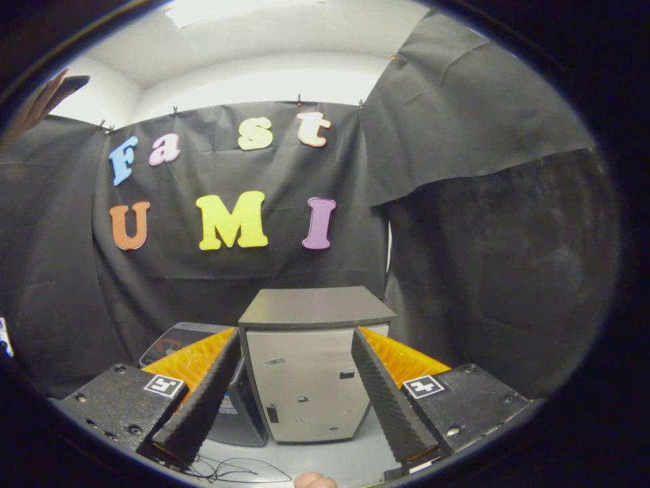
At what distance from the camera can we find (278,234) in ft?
3.61

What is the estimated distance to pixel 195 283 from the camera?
1.00 metres

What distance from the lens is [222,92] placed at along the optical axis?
0.93 metres

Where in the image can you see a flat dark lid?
(317, 306)

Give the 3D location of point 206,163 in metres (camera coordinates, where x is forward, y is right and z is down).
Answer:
(0.993, -0.639, -0.515)

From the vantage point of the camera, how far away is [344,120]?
1.15 metres

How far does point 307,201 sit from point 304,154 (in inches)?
12.27

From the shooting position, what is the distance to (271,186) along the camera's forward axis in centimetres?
107.9

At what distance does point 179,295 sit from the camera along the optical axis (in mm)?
973

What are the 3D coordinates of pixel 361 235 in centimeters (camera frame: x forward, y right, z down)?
(117.9, 19.8, -5.3)

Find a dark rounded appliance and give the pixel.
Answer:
[179,339]

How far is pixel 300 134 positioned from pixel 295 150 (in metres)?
0.15

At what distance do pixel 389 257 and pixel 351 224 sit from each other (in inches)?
11.55

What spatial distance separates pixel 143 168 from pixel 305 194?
1037mm

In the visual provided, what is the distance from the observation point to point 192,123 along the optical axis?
0.95 meters

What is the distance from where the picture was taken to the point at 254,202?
106.6cm
